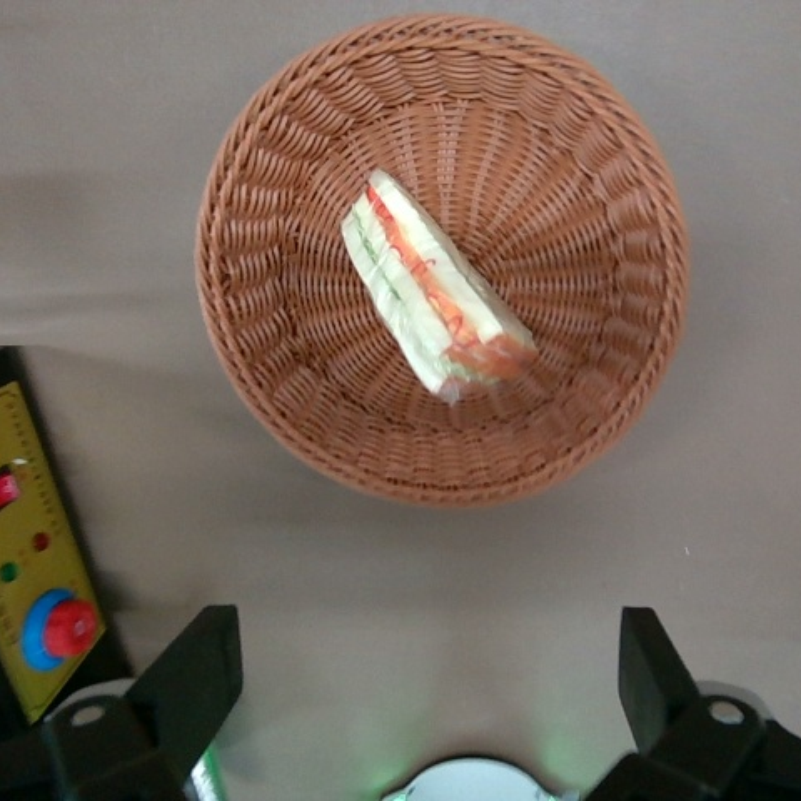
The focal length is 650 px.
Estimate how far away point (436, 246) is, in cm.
35.1
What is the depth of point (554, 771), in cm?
63.4
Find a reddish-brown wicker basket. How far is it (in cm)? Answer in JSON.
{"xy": [524, 154], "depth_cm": 39.6}
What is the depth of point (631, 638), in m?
0.14
